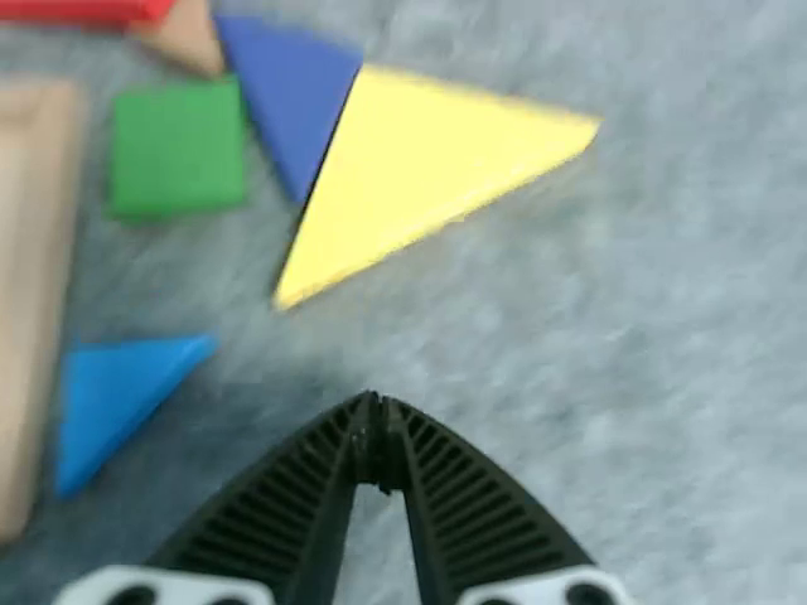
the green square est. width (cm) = 4
